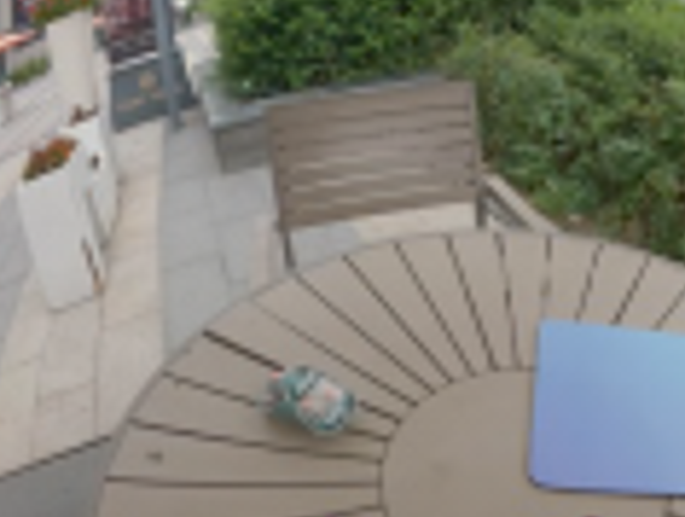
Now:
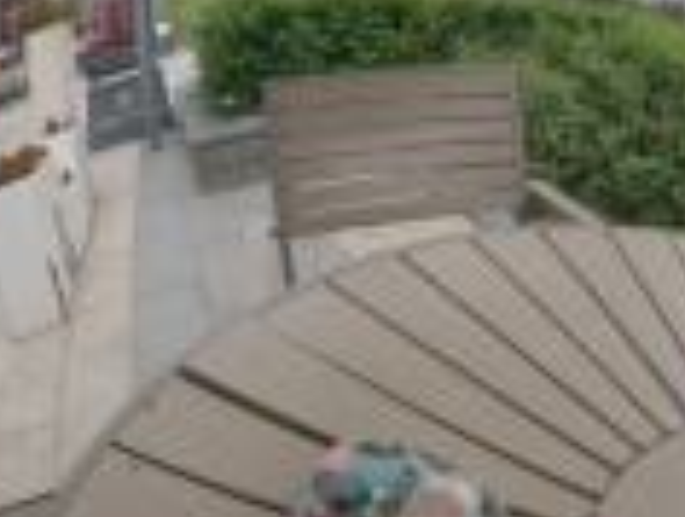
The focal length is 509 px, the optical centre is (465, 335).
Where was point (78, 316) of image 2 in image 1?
[110, 289]
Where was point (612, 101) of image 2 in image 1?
[603, 84]
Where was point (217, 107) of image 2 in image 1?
[235, 90]
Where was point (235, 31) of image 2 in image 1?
[249, 21]
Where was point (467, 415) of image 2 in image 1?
[357, 357]
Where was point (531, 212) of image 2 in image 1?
[485, 203]
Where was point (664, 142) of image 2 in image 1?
[648, 125]
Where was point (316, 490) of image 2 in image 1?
[269, 392]
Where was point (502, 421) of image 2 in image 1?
[375, 361]
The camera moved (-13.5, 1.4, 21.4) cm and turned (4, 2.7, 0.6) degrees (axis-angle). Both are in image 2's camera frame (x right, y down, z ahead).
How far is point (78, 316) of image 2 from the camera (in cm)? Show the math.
In image 1: (110, 289)
Lens distortion: too large to triangulate
Depth by eye ~ 160.6 cm
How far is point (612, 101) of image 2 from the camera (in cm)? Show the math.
In image 1: (603, 84)
Lens distortion: too large to triangulate
Depth by eye ~ 222.0 cm
